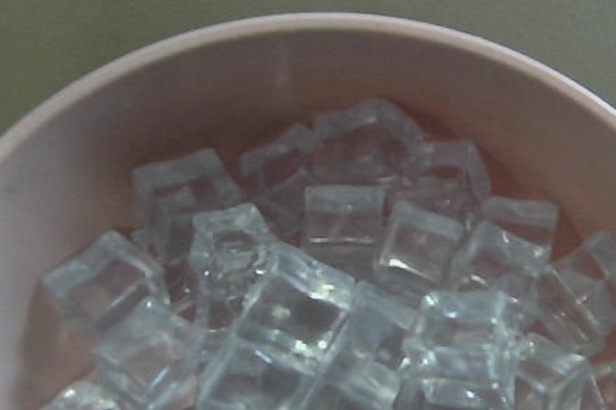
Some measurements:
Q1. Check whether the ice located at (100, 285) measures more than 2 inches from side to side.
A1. no

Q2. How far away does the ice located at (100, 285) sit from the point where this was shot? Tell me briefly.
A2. 7.0 inches.

